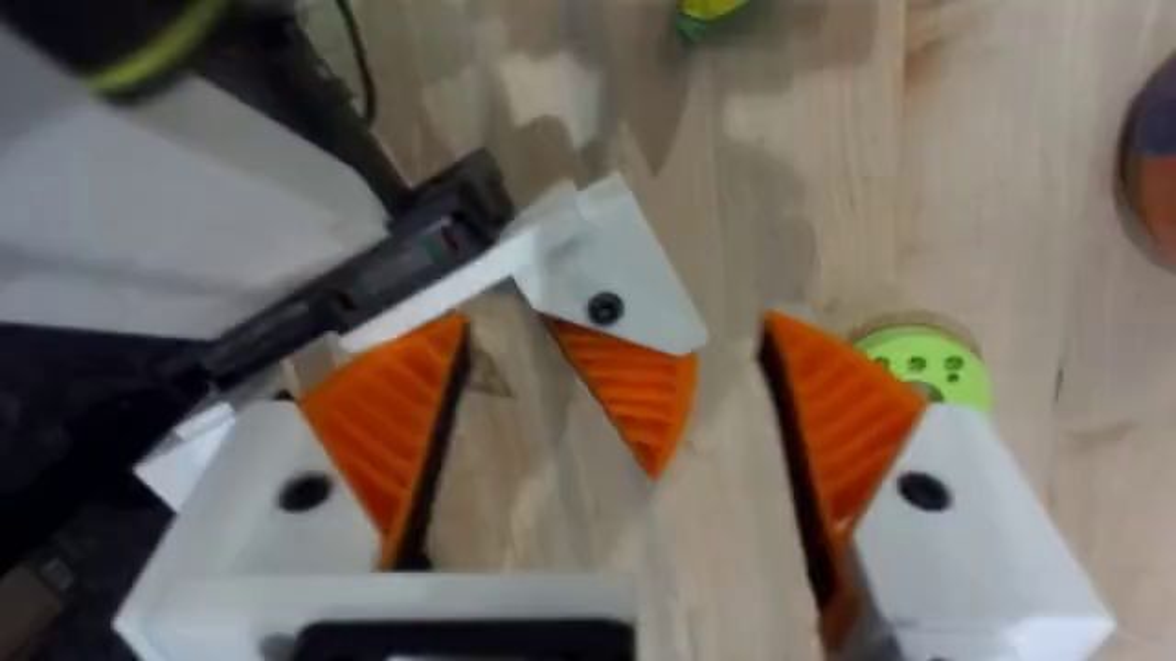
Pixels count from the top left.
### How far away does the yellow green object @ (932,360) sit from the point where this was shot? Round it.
Roughly 36 centimetres.

